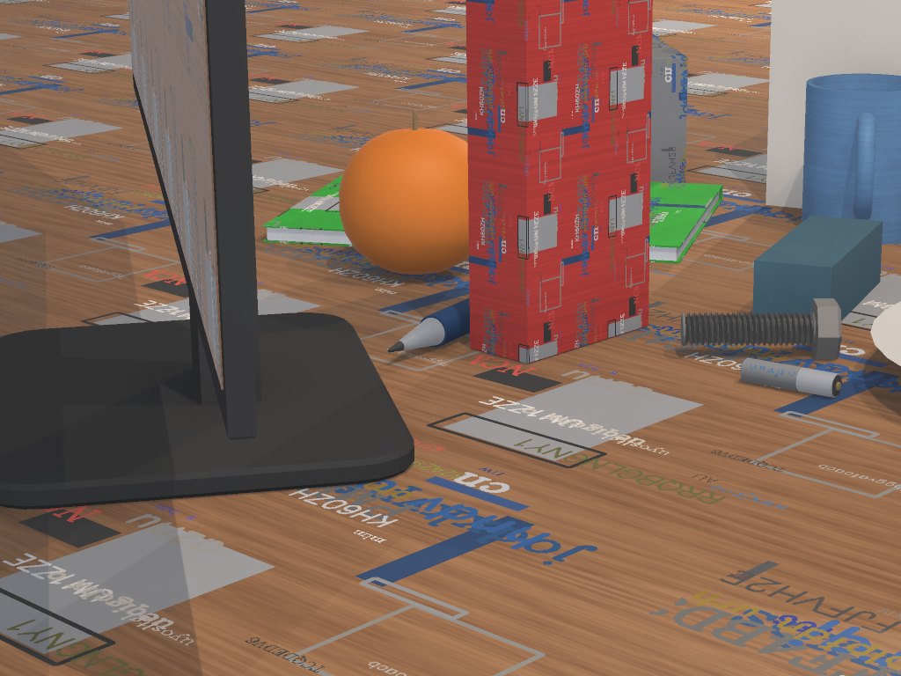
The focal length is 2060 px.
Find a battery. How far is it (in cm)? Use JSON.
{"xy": [791, 378], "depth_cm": 88.9}
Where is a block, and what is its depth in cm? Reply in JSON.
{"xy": [819, 266], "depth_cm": 97.2}
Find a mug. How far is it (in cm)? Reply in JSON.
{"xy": [853, 150], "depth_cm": 113.4}
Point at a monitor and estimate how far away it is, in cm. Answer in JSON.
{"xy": [150, 376], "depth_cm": 89.5}
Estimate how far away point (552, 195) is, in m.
0.927
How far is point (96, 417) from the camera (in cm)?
84.1
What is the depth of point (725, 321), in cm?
93.7
